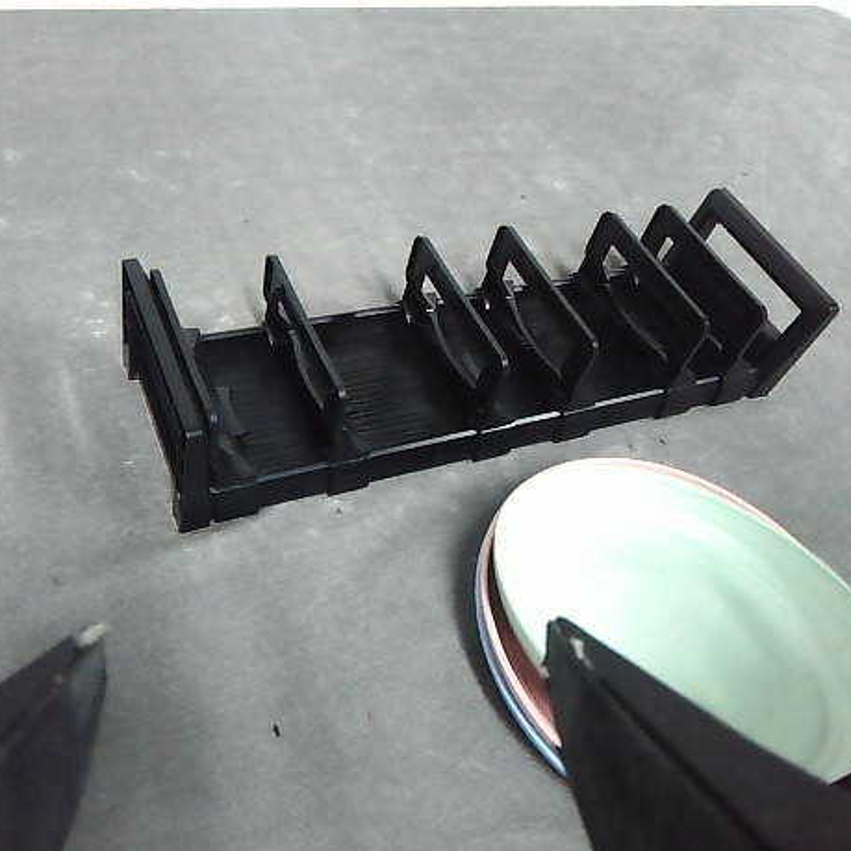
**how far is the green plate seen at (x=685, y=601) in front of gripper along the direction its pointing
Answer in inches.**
11.3 inches

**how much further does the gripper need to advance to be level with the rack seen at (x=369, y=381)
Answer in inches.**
14.8 inches

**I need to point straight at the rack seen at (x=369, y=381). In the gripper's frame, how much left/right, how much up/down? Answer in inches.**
Right by 0.9 inches, down by 2.6 inches

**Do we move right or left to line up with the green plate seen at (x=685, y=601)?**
Right

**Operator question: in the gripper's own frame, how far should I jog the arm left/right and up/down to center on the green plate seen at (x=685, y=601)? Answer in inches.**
Right by 7.4 inches, down by 6.4 inches

